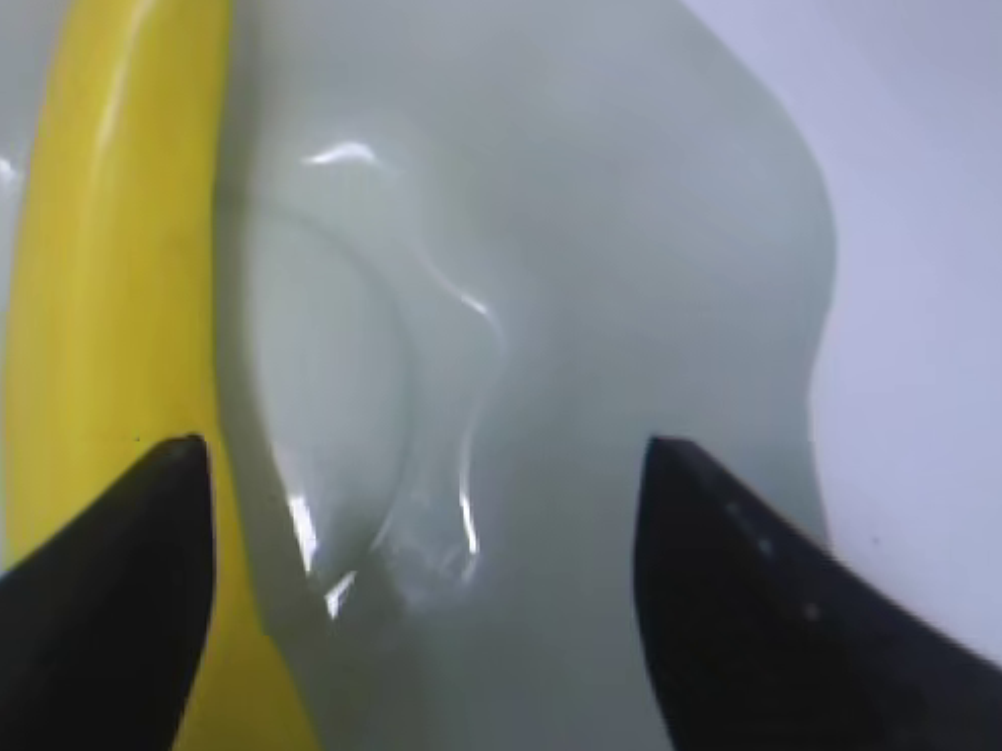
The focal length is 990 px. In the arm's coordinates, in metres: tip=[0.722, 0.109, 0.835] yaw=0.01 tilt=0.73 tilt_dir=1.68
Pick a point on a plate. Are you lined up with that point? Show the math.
Plate: at (527, 233)
Going straight down, the gripper lands at: (442, 540)
Offset right in the picture ≈ 0.017 m
Offset up in the picture ≈ 0.053 m
Picture right, in the arm's axes = (cos(yaw), sin(yaw)) = (cos(0.01), sin(0.01)) = (1.000, 0.010)
Picture up, in the arm's axes = (-sin(yaw), cos(yaw)) = (-0.010, 1.000)
Move = offset right × picture right + offset up × picture up = 0.017 × (1.000, 0.010) + 0.053 × (-0.010, 1.000) = (0.016, 0.053) m
Goal = tip + move = (0.722, 0.109) + (0.016, 0.053) = (0.738, 0.162) m
Distance to move = √(0.016² + 0.053²) = 0.055 m
Lined up (within 0.02 m)? 0.055 ≥ 0.02, so no
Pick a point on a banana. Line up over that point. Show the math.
Banana: at (108, 355)
Going straight down, the gripper lands at: (442, 540)
Offset right in the picture ≈ -0.051 m
Offset up in the picture ≈ 0.026 m
Picture right, in the arm's axes = (cos(yaw), sin(yaw)) = (cos(0.01), sin(0.01)) = (1.000, 0.010)
Picture up, in the arm's axes = (-sin(yaw), cos(yaw)) = (-0.010, 1.000)
Move = offset right × picture right + offset up × picture up = -0.051 × (1.000, 0.010) + 0.026 × (-0.010, 1.000) = (-0.051, 0.025) m
Goal = tip + move = (0.722, 0.109) + (-0.051, 0.025) = (0.671, 0.134) m
Distance to move = √((-0.051)² + 0.025²) = 0.057 m
Lined up to begin with (within 0.02 m)? 0.057 ≥ 0.02, so no
